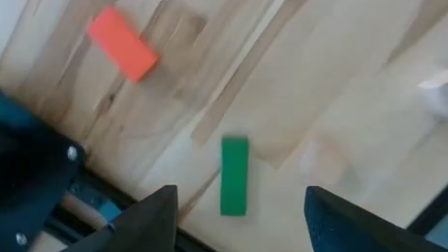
Estimate the distance that separates the tan block near (447,90) and the red block near (123,44). I need it in meters. No need to be exact. 0.27 m
Longest visible extent of the red block near (123,44) in meters? No need to be exact. 0.06 m
How wide is the red block near (123,44), for grasping purposes in meters? No need to be exact. 0.03 m
